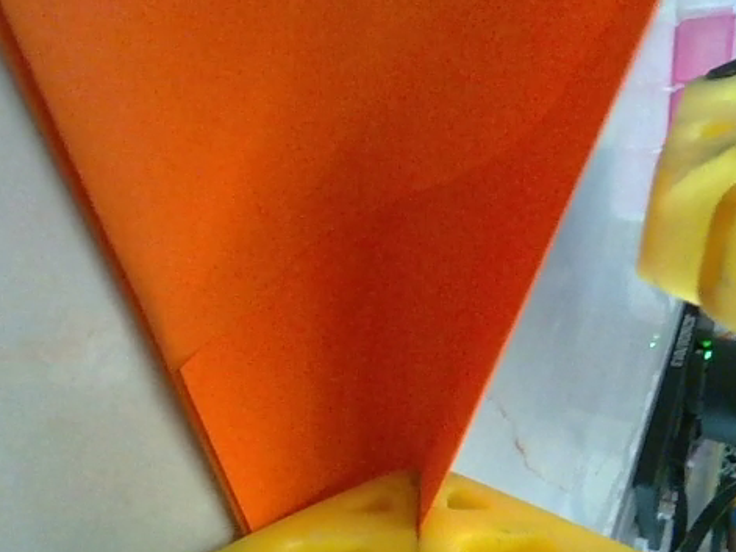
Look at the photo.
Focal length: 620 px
What is the distance between the camera and pixel (427, 47)?
7.8 centimetres

How much more distant than pixel (141, 408) is pixel (552, 252)?
9.3 centimetres

How much is the distance from pixel (141, 408) to pixel (183, 512)?
1.4 centimetres

Estimate how far from the lens pixel (283, 301) is.
7.7 centimetres

